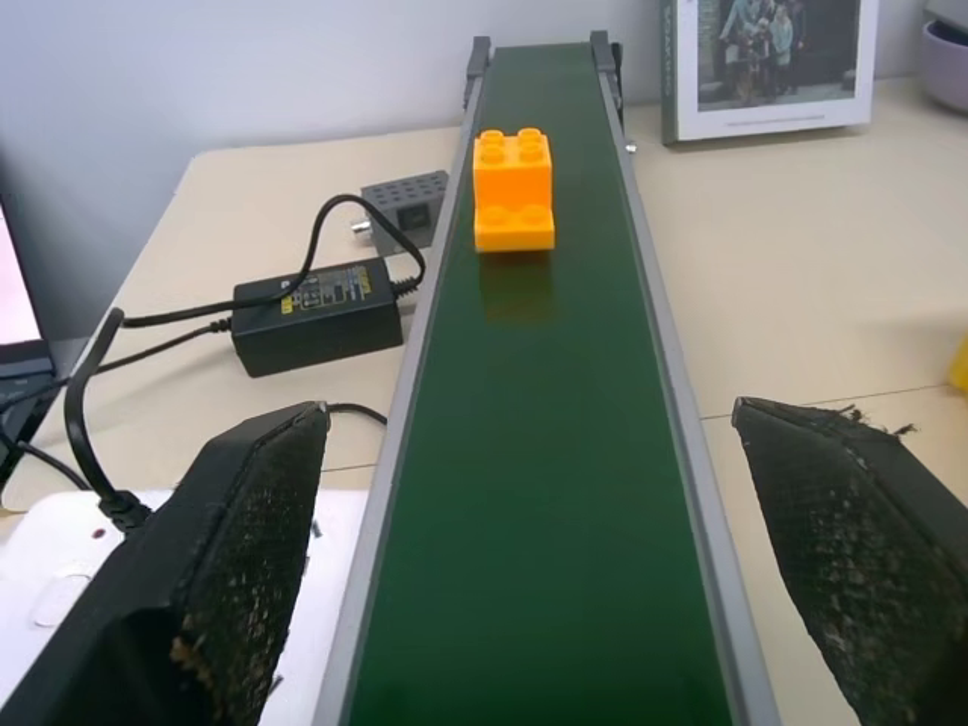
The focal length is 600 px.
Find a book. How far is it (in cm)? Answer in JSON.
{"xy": [750, 67], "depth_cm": 48.2}
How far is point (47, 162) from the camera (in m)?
0.613
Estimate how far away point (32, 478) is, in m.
0.308
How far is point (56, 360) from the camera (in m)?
0.641
